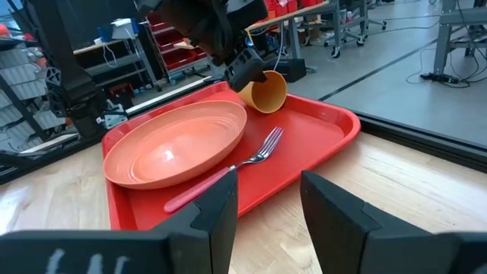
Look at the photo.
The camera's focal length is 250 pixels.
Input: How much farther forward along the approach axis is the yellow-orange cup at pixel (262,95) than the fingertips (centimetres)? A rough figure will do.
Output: 39 centimetres.
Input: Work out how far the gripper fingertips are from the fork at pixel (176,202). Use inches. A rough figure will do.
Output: 9 inches.
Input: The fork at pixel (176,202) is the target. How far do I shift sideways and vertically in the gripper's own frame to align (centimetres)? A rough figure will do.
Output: 10 centimetres left, then 13 centimetres down.
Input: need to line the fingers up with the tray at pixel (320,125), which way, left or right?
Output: Right.
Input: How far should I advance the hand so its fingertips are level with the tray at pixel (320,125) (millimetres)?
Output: 276 millimetres.
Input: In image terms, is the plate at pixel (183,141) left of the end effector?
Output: Yes.
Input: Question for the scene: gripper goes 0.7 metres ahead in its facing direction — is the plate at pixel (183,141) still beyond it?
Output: No.
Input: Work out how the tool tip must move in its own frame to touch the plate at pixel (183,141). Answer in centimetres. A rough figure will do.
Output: 12 centimetres left, then 11 centimetres down, then 33 centimetres forward.
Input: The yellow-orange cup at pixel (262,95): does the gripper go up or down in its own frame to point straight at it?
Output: Down.
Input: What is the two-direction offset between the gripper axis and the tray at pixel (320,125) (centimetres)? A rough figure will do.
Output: 11 centimetres right, then 6 centimetres down.
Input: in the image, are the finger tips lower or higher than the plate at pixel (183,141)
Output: Lower.
